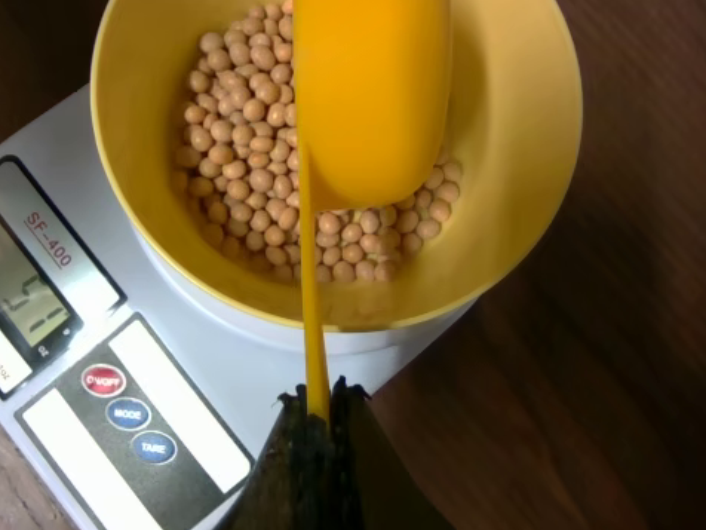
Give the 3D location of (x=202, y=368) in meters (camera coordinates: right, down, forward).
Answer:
(-0.051, 0.035, 0.159)

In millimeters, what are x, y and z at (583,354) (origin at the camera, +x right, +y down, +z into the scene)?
(94, 36, 206)

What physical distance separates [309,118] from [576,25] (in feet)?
0.58

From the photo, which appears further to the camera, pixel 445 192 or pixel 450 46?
pixel 445 192

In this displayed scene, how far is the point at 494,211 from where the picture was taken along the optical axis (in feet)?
0.46

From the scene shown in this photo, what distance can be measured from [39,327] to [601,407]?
216mm

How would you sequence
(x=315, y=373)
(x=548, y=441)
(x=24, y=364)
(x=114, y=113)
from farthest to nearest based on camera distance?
(x=548, y=441), (x=24, y=364), (x=114, y=113), (x=315, y=373)

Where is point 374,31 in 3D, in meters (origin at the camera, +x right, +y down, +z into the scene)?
(0.004, -0.049, 0.101)

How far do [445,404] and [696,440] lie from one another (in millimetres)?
106

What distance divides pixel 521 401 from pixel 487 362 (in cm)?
2.0

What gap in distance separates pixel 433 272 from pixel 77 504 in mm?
139

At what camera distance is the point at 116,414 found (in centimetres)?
15.6

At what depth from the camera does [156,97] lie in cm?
12.6

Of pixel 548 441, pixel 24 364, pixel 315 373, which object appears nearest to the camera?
pixel 315 373

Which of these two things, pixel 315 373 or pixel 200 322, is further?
pixel 200 322

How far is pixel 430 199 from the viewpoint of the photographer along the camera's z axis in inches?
6.20

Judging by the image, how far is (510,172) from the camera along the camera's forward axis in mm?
139

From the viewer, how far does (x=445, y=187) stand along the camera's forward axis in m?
0.16

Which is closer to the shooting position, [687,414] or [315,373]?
[315,373]

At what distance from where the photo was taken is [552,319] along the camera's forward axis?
0.20m

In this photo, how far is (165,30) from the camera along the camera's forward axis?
12.4cm

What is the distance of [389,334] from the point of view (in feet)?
0.52

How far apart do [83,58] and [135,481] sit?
166 mm
